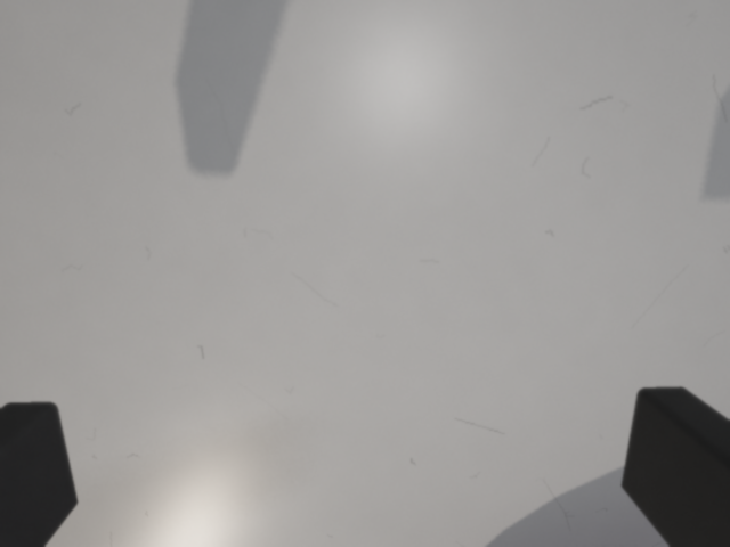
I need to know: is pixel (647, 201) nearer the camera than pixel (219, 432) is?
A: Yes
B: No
A

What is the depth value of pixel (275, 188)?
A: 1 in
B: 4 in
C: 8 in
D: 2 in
B

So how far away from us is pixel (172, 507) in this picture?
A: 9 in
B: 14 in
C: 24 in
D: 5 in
D

